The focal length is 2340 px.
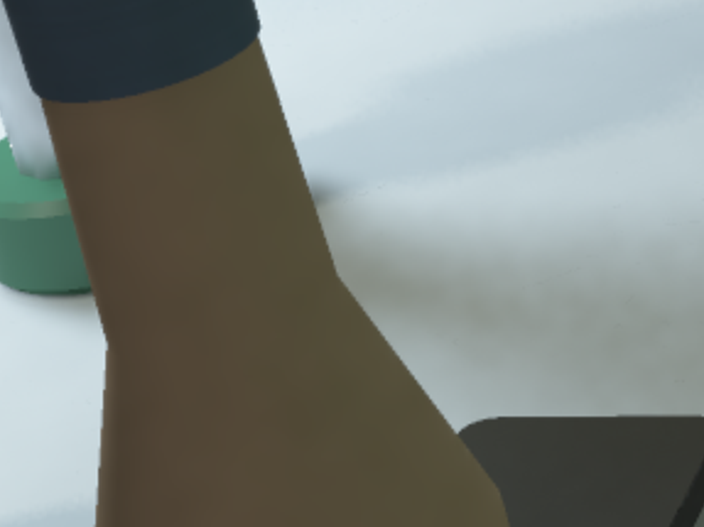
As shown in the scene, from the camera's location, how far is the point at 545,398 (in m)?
0.647

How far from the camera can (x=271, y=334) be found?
0.982 ft

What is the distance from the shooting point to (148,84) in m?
0.285

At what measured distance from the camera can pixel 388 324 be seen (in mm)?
715

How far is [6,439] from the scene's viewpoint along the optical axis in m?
0.707

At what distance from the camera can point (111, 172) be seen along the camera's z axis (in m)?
0.291
